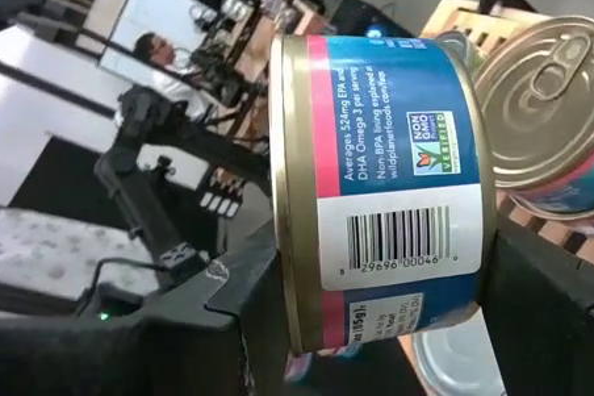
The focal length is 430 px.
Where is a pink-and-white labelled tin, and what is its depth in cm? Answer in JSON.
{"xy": [385, 186], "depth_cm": 8.5}
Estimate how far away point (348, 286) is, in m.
0.09
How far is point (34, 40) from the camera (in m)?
3.64
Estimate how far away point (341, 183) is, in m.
0.08
